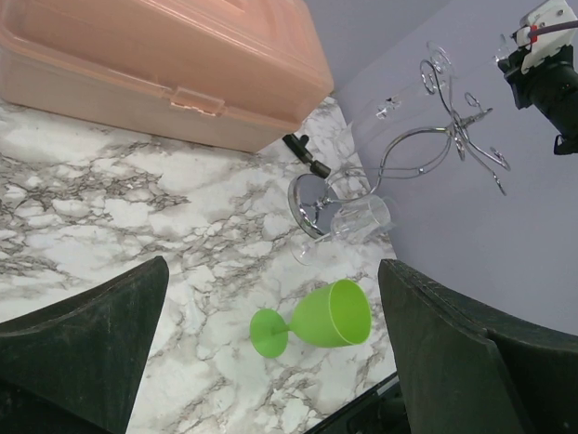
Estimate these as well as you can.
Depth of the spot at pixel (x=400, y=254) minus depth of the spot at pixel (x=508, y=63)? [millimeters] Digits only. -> 435
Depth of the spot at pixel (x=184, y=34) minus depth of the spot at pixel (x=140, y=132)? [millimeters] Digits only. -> -144
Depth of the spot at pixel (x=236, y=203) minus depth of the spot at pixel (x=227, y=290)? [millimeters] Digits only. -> 83
